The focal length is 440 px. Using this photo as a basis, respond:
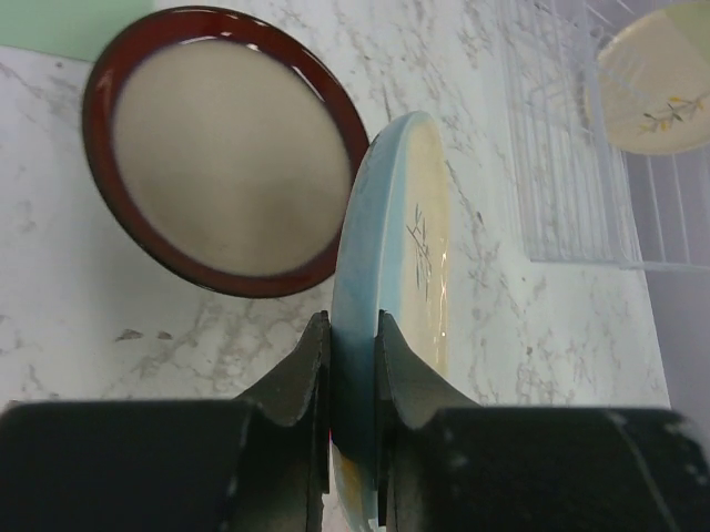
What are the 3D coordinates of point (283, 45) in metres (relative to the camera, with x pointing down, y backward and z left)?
(-0.167, -0.326, 0.059)

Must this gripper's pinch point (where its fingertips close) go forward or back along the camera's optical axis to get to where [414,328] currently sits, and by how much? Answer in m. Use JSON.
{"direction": "forward", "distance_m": 0.081}

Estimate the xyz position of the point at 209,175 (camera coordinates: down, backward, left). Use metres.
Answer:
(-0.061, -0.286, 0.101)

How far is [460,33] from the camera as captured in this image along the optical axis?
508 mm

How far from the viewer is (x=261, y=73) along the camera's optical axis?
1.052ft

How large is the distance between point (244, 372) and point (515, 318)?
1.032 feet

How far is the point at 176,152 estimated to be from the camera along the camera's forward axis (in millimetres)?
276

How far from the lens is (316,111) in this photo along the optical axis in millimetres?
344

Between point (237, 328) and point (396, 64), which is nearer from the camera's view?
point (237, 328)

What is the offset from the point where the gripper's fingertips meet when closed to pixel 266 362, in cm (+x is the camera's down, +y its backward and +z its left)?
(5.0, -16.1, 6.6)

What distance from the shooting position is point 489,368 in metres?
0.448

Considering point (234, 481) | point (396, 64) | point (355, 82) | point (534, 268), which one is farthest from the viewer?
point (534, 268)

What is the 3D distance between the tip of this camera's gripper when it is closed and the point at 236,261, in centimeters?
16.1

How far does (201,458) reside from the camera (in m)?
0.033

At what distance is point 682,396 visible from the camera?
73.3cm

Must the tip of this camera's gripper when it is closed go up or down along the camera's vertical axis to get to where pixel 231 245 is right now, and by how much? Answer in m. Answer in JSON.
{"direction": "up", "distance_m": 0.033}

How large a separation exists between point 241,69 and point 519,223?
356 mm

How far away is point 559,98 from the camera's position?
2.055ft

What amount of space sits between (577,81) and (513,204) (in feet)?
0.999

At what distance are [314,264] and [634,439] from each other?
28.8cm

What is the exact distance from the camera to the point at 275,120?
0.323 metres

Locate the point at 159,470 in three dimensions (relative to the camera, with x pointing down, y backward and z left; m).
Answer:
(0.015, -0.031, 0.015)

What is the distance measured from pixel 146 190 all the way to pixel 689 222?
80.7 cm

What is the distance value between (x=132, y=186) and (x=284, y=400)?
23.0 centimetres

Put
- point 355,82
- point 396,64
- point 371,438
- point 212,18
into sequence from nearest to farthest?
point 371,438 < point 212,18 < point 355,82 < point 396,64

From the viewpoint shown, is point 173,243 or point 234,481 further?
point 173,243

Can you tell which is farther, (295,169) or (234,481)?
(295,169)
